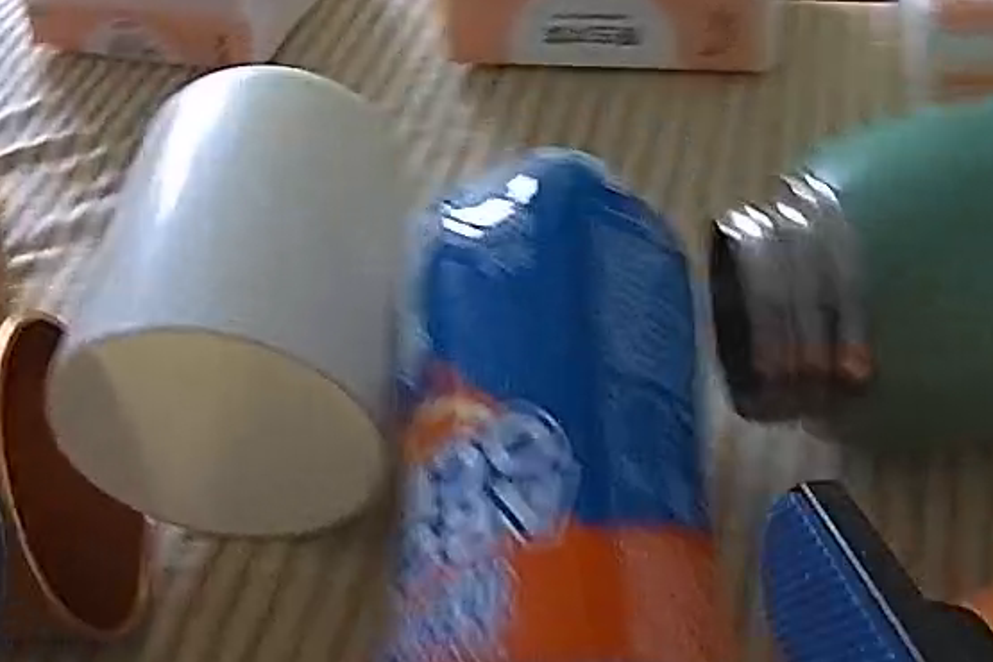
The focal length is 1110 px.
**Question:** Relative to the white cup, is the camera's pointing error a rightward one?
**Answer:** Yes.

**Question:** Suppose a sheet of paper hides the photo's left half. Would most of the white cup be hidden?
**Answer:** Yes.

